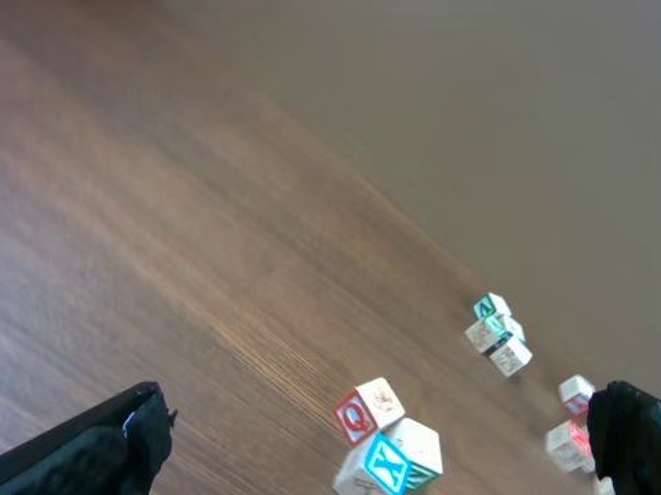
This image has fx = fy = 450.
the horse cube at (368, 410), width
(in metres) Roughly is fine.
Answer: I'd put it at 0.04 metres.
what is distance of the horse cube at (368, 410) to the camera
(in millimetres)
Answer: Close to 287 millimetres.
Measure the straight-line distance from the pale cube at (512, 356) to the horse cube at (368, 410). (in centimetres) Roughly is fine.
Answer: I'd say 25 centimetres.
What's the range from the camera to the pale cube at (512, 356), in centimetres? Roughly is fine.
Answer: The pale cube at (512, 356) sits about 49 centimetres away.
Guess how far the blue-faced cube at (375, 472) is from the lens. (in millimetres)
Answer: That's 254 millimetres.
